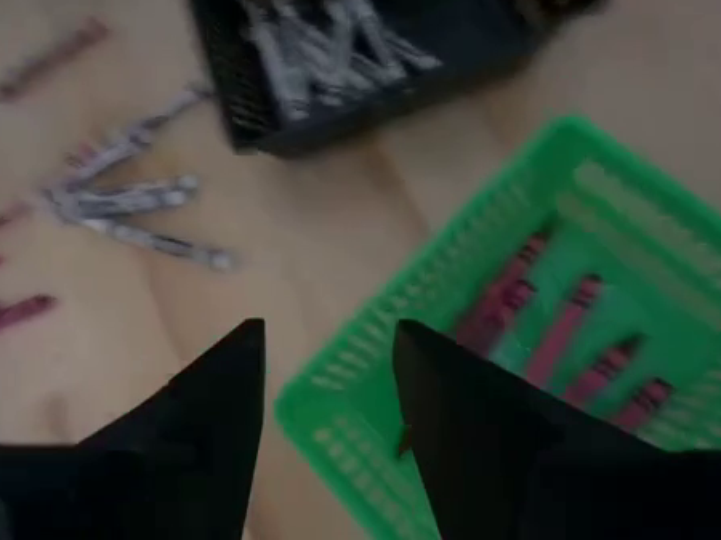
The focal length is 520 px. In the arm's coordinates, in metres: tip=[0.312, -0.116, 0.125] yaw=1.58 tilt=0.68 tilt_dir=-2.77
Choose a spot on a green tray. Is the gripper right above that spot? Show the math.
Green tray: pixel (572, 300)
Where the gripper would land: (391, 377)
Error right in the picture ≈ 0.076 m
Error up in the picture ≈ 0.029 m
Picture right, in the arm's axes = (cos(yaw), sin(yaw)) = (cos(1.58), sin(1.58)) = (-0.009, 1.000)
Picture up, in the arm's axes = (-sin(yaw), cos(yaw)) = (-1.000, -0.009)
Move = error right * picture right + error up * picture up = 0.076 * (-0.009, 1.000) + 0.029 * (-1.000, -0.009) = (-0.030, 0.076) m
Goal = tip + move = (0.312, -0.116) + (-0.030, 0.076) = (0.282, -0.040) m
Distance to move = sqrt((-0.030)^2 + 0.076^2) = 0.082 m
Lined up (within 0.02 m)? 0.082 >= 0.02, so no
